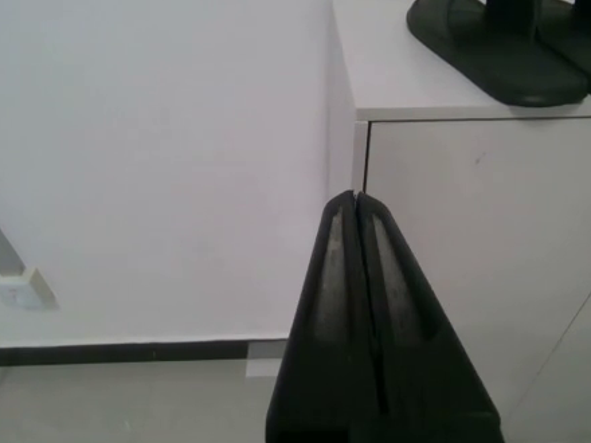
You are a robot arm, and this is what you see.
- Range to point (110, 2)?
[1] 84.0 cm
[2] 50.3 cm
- 2
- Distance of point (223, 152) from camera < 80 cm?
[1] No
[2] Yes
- 2
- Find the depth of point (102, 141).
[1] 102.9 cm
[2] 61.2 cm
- 2
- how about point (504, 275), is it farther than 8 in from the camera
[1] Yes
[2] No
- 1
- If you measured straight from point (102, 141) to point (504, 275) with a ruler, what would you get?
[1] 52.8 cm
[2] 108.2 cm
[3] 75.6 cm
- 1
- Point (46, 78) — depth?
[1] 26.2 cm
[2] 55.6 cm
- 2
